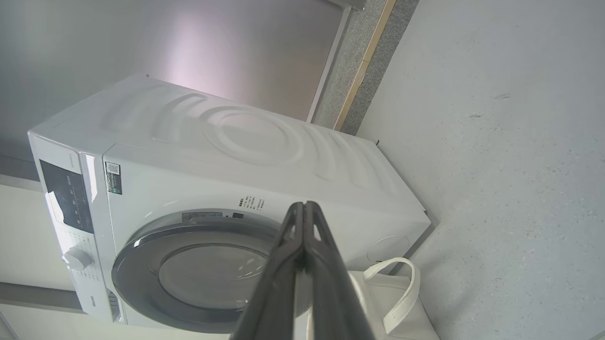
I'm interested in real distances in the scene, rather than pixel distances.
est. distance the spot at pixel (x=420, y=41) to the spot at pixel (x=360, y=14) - 0.37 meters.
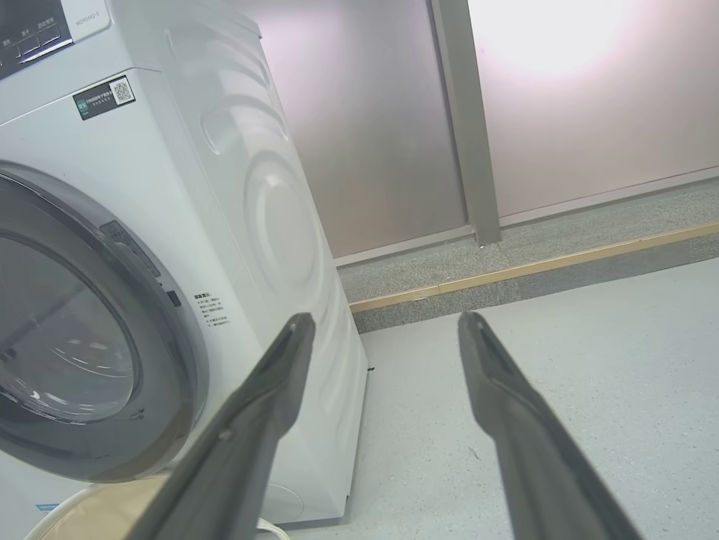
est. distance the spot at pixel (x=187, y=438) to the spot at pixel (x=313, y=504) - 0.24 meters.
